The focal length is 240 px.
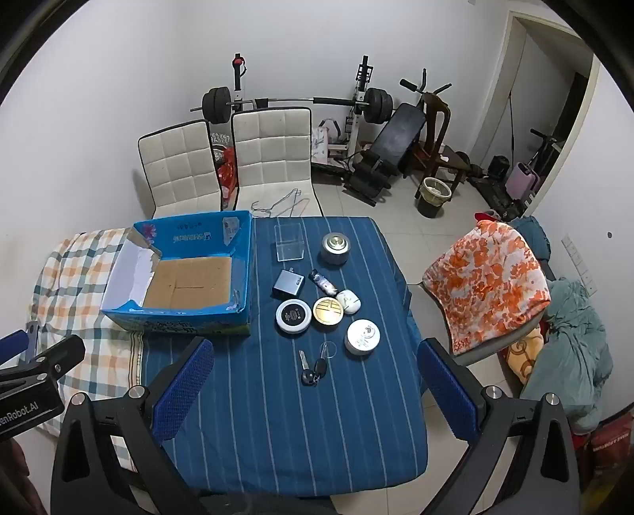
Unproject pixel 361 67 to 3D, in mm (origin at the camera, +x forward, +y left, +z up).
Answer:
(1366, -368, 1532)

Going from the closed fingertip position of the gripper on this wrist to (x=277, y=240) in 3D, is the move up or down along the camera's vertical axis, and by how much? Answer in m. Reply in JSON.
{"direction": "up", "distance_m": 0.114}

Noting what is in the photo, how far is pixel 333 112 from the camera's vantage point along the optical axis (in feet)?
6.087

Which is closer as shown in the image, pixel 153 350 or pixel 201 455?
pixel 201 455

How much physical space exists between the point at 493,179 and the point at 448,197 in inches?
57.17

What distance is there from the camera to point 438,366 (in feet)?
0.296

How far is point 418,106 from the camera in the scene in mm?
1576

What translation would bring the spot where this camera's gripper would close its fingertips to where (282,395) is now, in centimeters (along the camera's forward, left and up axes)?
(28.6, 5.8, -19.8)

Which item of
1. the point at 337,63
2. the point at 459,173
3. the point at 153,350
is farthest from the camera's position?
the point at 459,173

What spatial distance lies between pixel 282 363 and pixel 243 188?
102.3 centimetres

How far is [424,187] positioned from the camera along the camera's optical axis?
5.411 feet

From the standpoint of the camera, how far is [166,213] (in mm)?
1114

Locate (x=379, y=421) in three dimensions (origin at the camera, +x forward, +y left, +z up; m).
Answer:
(0.391, -0.125, -0.288)

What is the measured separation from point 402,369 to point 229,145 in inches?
78.51

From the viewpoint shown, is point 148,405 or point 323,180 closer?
point 148,405

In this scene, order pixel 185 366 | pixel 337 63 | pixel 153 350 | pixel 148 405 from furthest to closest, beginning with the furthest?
1. pixel 337 63
2. pixel 153 350
3. pixel 185 366
4. pixel 148 405

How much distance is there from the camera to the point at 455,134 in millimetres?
2037

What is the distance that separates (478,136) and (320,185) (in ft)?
6.477

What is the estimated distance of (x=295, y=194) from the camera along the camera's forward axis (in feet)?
3.912

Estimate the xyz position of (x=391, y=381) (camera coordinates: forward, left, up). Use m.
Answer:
(0.438, -0.156, -0.223)

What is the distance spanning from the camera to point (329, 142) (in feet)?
6.934

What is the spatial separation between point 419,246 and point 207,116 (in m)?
1.858

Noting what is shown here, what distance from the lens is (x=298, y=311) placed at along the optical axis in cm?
49.4

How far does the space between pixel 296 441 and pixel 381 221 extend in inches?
63.50

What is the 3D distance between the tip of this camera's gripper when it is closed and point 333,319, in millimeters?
368

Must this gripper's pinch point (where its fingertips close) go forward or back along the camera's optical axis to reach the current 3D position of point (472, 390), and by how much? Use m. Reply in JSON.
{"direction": "back", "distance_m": 0.061}

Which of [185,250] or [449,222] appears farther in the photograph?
[449,222]
